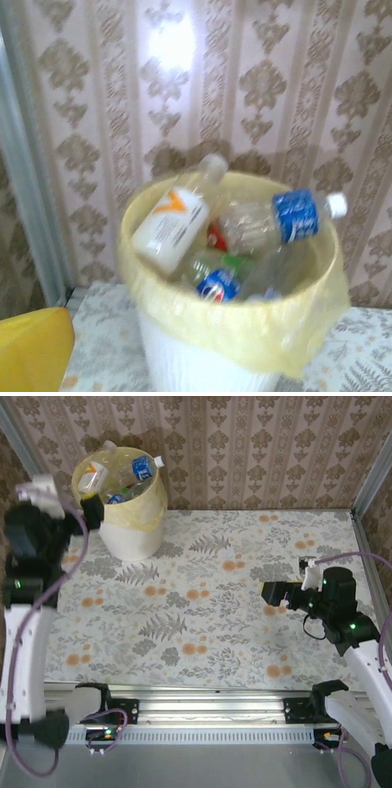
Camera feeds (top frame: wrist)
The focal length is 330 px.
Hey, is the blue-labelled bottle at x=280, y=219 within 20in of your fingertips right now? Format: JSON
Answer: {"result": true}
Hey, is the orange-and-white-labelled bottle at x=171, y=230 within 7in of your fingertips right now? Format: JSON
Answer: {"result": false}
